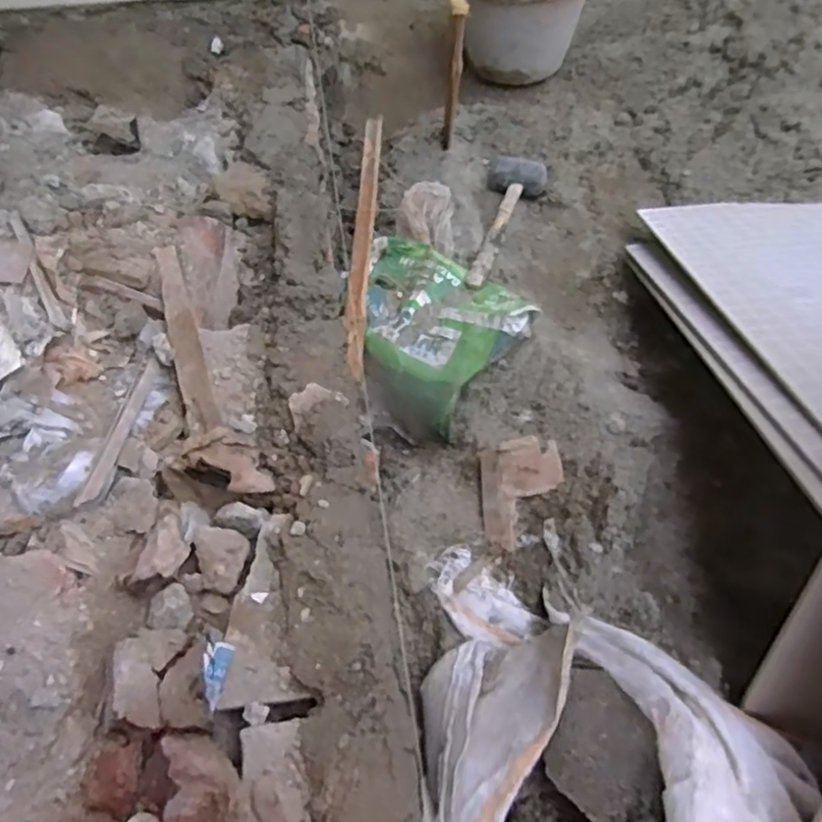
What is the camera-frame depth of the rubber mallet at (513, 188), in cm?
108.8
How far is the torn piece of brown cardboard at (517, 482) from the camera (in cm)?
83.8
